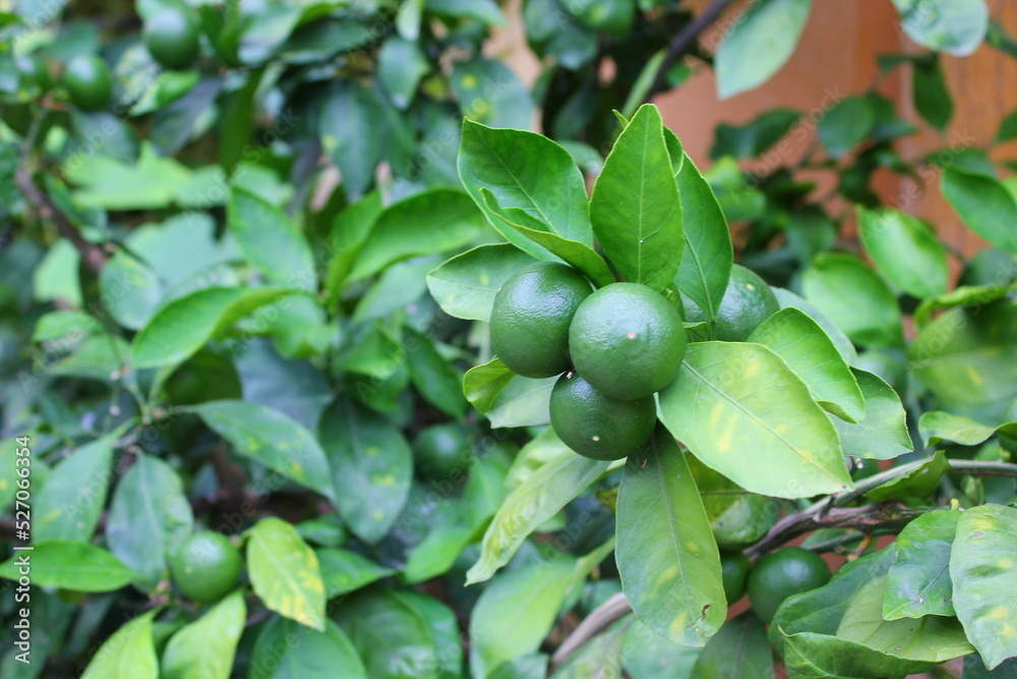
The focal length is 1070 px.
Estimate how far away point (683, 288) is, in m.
0.395
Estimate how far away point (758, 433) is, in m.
0.340
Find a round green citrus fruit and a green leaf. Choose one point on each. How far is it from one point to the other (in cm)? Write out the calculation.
Round green citrus fruit: at (537, 318), depth ≈ 35.8 cm
Green leaf: at (667, 546), depth ≈ 37.3 cm
Offset across the image ≈ 9.1 cm
Depth offset = 37.3 - 35.8 = 1.5 cm
Distance = √(offset across the image² + depth offset²) = √(9.1² + 1.5²) = 9.2 cm
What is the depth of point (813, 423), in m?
0.330
